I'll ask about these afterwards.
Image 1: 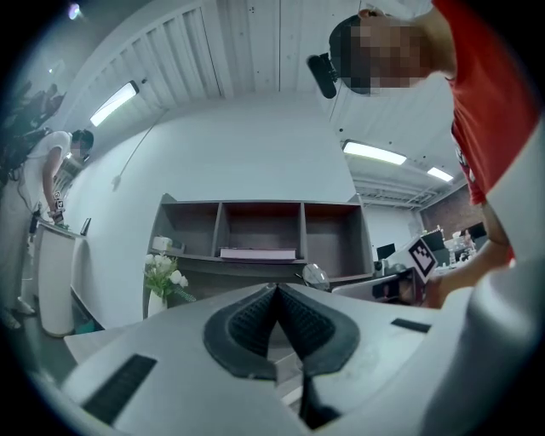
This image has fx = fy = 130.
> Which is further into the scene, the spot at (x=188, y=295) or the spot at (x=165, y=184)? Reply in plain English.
I think the spot at (x=165, y=184).
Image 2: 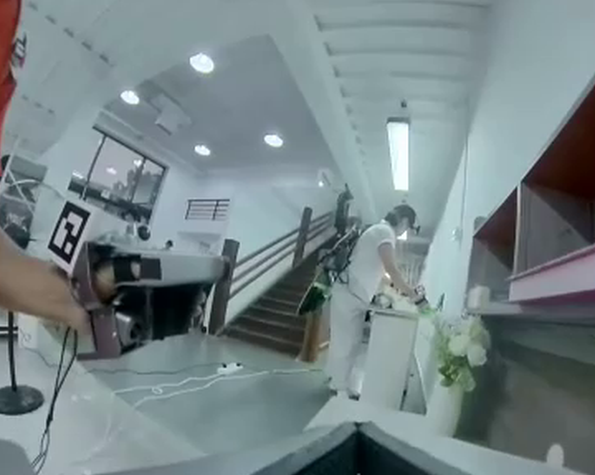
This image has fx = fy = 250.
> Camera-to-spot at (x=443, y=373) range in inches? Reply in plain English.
The depth is 15.3 inches.
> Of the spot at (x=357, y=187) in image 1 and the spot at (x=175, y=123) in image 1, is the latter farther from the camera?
no
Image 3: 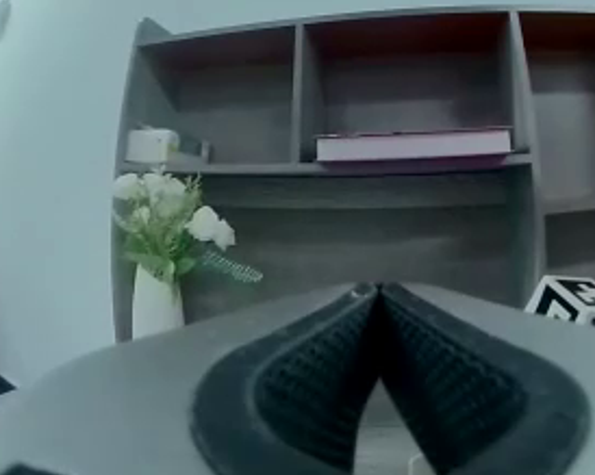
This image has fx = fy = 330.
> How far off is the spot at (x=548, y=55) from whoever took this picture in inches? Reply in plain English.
Roughly 15.1 inches.
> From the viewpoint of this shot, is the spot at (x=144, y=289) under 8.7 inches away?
no
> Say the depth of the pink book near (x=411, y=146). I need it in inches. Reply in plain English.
14.0 inches.
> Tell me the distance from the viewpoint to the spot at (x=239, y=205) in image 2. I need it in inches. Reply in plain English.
It's about 148.2 inches away.
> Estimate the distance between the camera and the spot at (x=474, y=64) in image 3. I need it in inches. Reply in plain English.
About 16.9 inches from the camera.
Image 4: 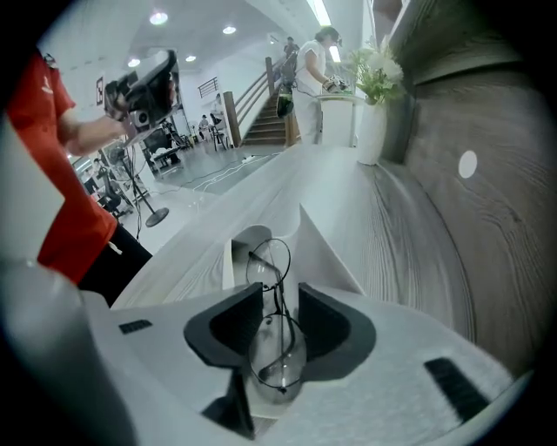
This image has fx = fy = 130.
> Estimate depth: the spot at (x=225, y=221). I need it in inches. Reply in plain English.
About 8.5 inches from the camera.
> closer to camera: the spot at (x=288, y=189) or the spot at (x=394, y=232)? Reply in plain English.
The spot at (x=394, y=232) is closer to the camera.
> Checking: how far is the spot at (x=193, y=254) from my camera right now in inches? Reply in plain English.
I'd say 6.7 inches.
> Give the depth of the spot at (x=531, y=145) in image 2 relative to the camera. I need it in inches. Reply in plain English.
It's roughly 20.6 inches from the lens.
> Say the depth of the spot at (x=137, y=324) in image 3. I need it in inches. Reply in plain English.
It's 19.0 inches away.
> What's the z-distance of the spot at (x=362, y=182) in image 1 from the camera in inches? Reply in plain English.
Depth: 103.1 inches.
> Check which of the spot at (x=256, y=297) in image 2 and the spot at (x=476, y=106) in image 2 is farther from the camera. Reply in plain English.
the spot at (x=256, y=297) in image 2
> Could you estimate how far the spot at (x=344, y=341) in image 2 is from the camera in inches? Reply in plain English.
Close to 66.0 inches.
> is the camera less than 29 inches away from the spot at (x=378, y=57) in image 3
yes
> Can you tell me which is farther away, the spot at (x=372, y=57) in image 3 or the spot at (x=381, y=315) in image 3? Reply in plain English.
That would be the spot at (x=372, y=57) in image 3.
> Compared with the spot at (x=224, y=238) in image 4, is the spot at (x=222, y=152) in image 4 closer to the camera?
no
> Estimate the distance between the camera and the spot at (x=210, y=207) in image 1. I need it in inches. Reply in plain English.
Around 19.8 inches.
